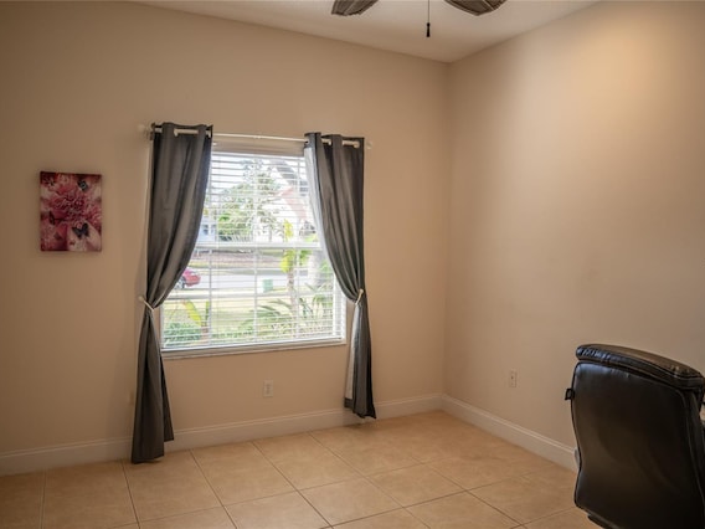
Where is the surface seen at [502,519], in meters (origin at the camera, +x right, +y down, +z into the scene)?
(0.78, 1.33, 2.91)

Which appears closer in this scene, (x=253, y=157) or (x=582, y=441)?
(x=582, y=441)

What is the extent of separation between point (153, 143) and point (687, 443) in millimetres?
3283

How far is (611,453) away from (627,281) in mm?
1488

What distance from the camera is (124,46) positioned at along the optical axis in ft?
11.7

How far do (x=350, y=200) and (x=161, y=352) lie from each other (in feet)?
5.63

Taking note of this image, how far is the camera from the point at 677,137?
9.80 feet

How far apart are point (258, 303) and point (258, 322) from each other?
0.14 m

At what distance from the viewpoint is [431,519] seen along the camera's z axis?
290cm

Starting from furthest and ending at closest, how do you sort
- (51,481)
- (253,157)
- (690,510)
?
(253,157)
(51,481)
(690,510)

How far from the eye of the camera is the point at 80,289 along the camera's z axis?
3500 mm

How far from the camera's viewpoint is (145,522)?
2832 millimetres

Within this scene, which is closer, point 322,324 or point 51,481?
point 51,481

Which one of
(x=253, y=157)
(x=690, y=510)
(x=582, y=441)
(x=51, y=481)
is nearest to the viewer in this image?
(x=690, y=510)

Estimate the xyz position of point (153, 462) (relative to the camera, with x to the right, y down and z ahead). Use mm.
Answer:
(-1267, 1259, 3555)

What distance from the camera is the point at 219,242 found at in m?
3.90

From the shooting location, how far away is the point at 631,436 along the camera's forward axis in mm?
1943

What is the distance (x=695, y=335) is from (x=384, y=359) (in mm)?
2264

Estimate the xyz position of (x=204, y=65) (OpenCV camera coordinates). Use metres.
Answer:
(-1.00, -1.35, 3.79)

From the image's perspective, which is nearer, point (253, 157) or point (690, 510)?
point (690, 510)

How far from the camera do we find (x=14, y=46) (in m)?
3.29

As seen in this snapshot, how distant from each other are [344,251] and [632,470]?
2594 mm

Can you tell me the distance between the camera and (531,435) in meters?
3.88
